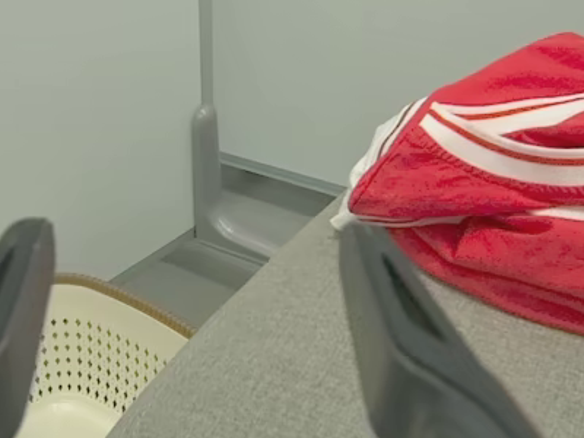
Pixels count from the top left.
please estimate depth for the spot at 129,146 About 78.6 centimeters.
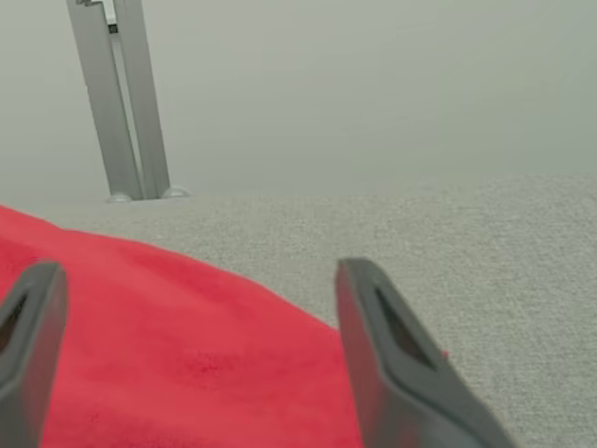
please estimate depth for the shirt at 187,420 About 22.9 centimeters.
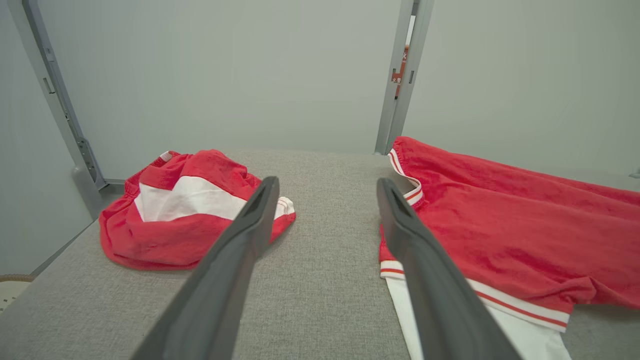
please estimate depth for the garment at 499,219 About 26.4 centimeters.
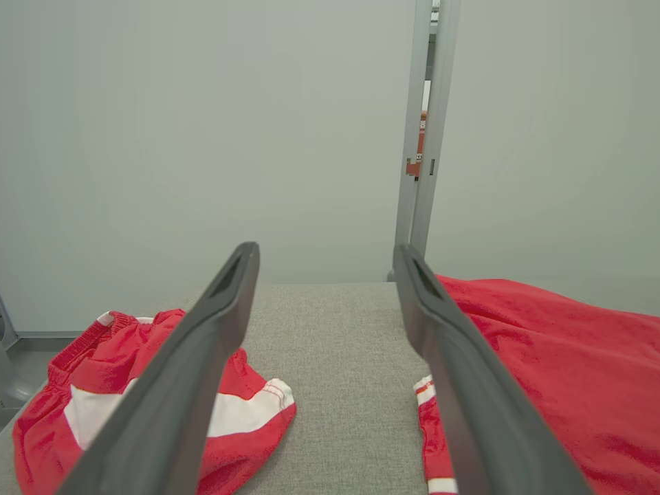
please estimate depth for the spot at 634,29 About 63.7 centimeters.
